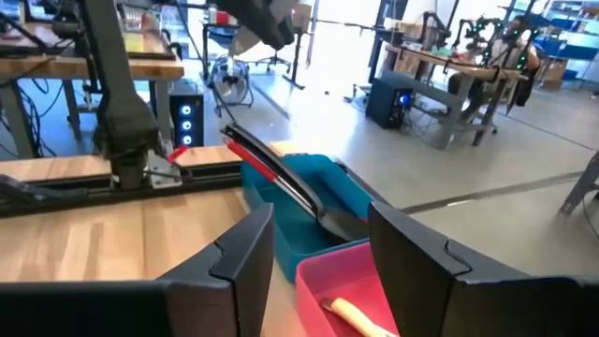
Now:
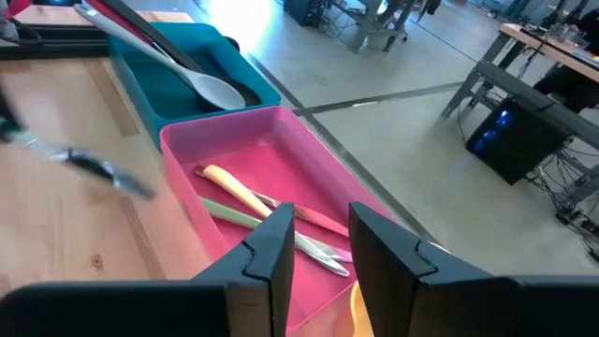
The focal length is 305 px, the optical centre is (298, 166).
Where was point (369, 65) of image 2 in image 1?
[459, 161]
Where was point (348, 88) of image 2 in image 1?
[440, 186]
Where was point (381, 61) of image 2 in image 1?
[471, 156]
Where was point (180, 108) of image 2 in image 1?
[301, 233]
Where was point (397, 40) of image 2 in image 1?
[486, 134]
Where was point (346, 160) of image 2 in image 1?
hidden
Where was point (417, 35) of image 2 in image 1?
[509, 126]
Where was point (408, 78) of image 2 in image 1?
[507, 171]
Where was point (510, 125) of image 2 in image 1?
out of view
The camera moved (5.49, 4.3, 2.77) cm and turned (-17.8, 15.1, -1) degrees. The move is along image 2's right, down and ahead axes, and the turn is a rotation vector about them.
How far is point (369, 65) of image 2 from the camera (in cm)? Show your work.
Match in image 1: (459, 161)
Lens distortion: small
Without the rotation = (459, 161) rotated by (17.8, -15.1, 1) degrees = (373, 69)
Disparity in x = 373 - 369 = 4 px, too small to triangulate
Depth ≈ 314.2 cm
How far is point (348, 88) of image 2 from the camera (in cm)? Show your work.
Match in image 1: (440, 186)
Lens distortion: small
Without the rotation = (440, 186) rotated by (17.8, -15.1, 1) degrees = (353, 93)
Disparity in x = 353 - 348 = 5 px, too small to triangulate
Depth ≈ 263.3 cm
